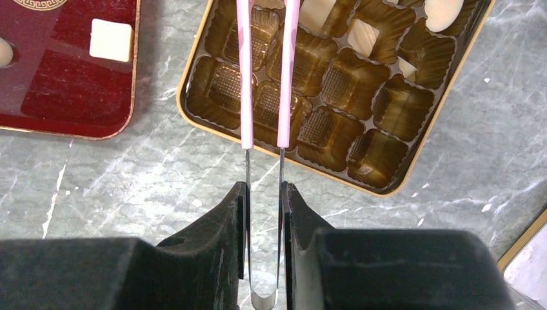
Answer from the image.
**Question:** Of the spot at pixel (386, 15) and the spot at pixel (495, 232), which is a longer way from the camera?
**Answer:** Depth comparison of the spot at pixel (386, 15) and the spot at pixel (495, 232): the farther is the spot at pixel (495, 232).

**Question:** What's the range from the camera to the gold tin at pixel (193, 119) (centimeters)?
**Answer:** The gold tin at pixel (193, 119) has a depth from the camera of 18.9 cm.

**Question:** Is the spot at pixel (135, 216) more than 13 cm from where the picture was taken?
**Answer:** yes

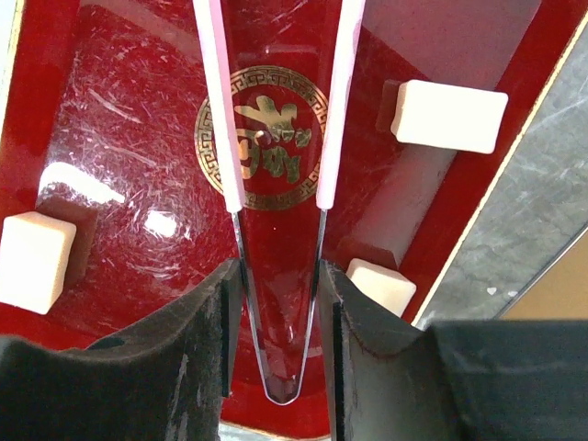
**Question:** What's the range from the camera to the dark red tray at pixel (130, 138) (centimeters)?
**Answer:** The dark red tray at pixel (130, 138) has a depth from the camera of 15.2 cm.

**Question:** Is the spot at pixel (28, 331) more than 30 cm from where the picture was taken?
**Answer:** no

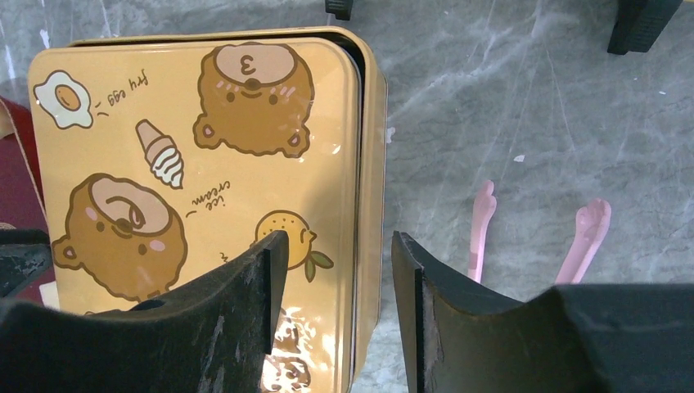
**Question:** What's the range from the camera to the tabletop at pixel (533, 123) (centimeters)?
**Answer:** The tabletop at pixel (533, 123) has a depth from the camera of 19.8 cm.

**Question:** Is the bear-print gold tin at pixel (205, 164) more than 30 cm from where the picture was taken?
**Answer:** no

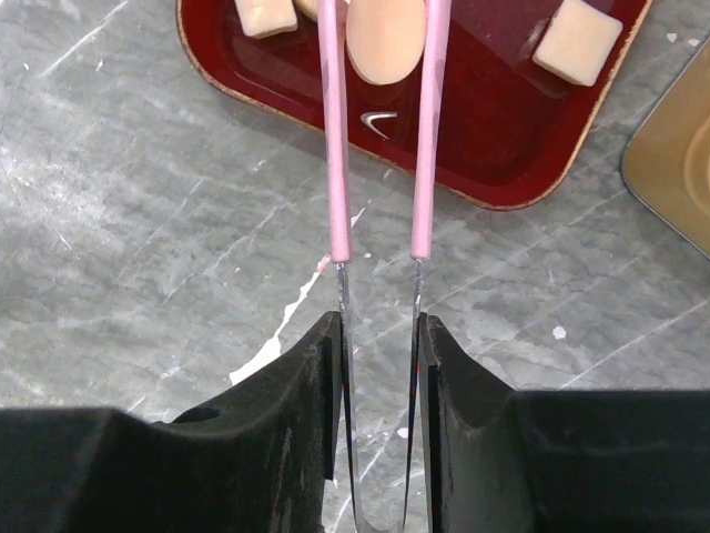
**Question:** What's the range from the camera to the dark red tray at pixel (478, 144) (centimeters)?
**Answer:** The dark red tray at pixel (478, 144) has a depth from the camera of 21.1 cm.

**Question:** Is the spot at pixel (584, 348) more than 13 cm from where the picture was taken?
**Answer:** yes

